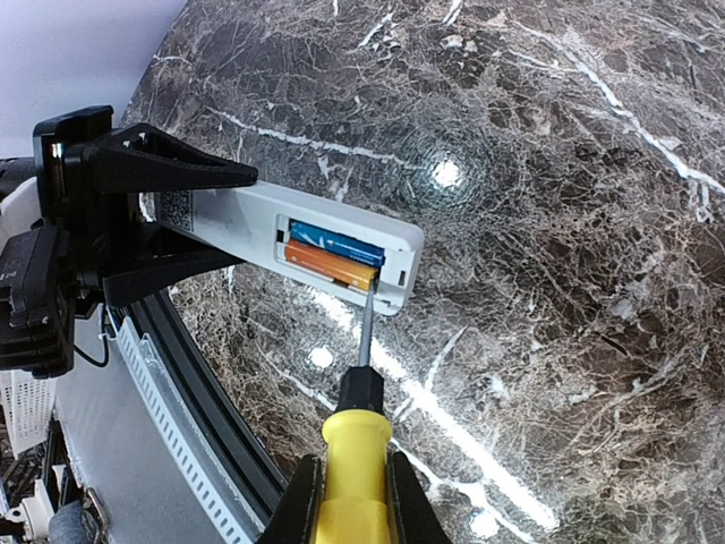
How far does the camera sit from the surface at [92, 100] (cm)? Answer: Approximately 50.2 cm.
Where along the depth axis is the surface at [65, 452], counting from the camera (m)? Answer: Approximately 0.586 m.
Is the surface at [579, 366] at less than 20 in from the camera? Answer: Yes.
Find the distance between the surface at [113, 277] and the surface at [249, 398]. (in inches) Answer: Approximately 6.8 in.
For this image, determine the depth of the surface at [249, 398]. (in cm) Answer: Approximately 29.8 cm.
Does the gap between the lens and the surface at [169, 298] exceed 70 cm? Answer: No.
